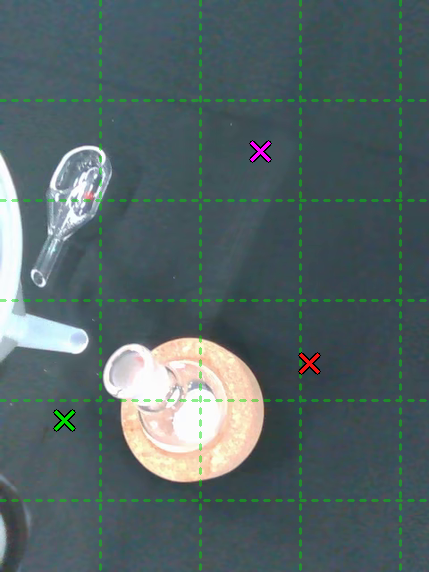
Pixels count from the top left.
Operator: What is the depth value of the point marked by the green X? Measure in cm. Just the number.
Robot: 35.8
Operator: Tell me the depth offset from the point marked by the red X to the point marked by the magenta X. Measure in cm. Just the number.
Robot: 5.1
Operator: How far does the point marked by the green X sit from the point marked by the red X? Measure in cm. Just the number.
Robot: 16.3
